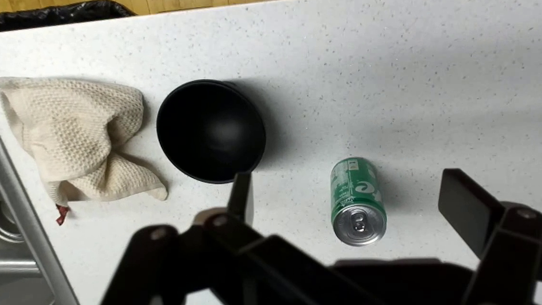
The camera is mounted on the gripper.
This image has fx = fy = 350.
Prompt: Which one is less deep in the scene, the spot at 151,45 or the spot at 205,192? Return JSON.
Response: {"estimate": "spot at 151,45"}

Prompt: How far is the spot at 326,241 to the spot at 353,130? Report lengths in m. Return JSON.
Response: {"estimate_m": 0.174}

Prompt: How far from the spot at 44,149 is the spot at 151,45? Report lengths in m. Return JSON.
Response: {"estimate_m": 0.172}

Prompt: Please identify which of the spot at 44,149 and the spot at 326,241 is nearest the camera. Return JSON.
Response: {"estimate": "spot at 44,149"}

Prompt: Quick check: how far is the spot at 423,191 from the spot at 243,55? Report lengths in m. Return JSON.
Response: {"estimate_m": 0.282}

